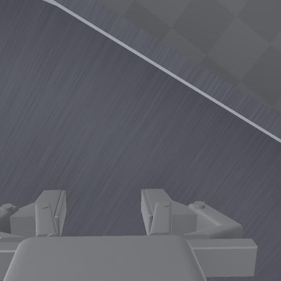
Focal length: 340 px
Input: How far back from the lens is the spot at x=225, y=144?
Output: 0.173 meters
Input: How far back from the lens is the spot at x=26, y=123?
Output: 0.160 meters
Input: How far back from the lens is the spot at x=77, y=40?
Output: 0.153 meters
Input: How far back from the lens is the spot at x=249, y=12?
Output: 0.161 meters
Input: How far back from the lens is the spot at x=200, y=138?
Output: 0.171 meters
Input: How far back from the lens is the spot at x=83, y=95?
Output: 0.160 meters
